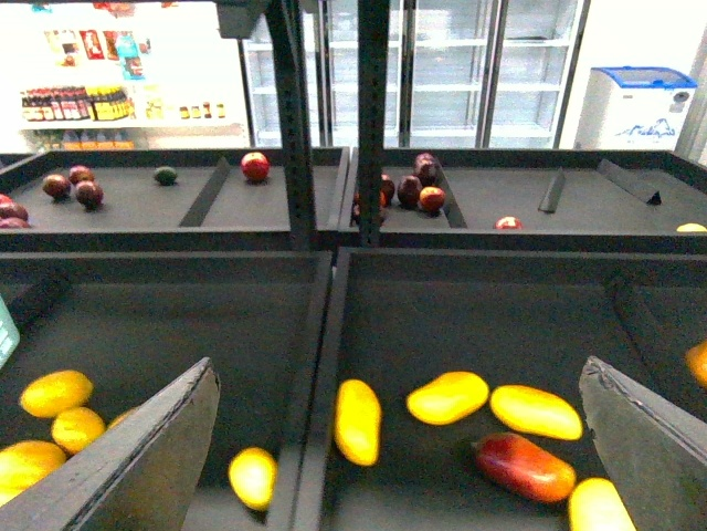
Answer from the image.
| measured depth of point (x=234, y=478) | 20.7 inches |
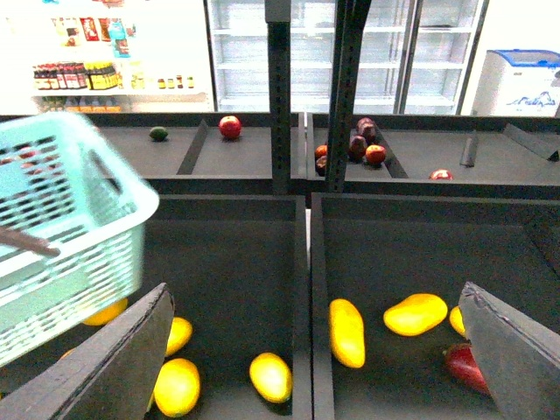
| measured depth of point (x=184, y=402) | 19.2 inches |
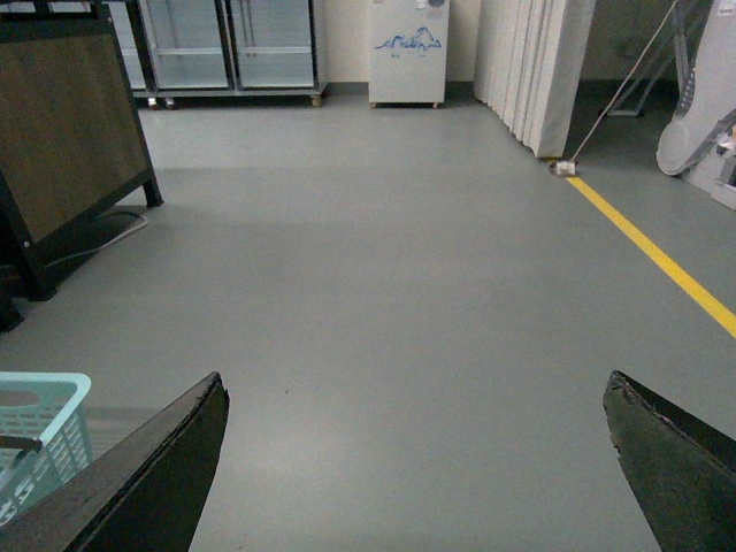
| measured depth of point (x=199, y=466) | 3.4 inches |
